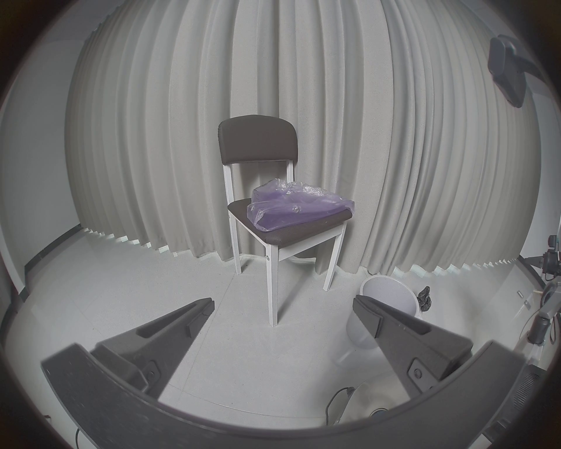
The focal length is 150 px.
The depth of the point at (185, 108) is 544 millimetres.
The camera depth at the point at (252, 309) is 632 millimetres.
The point at (282, 167) lies at roughly 781 millimetres from the camera.
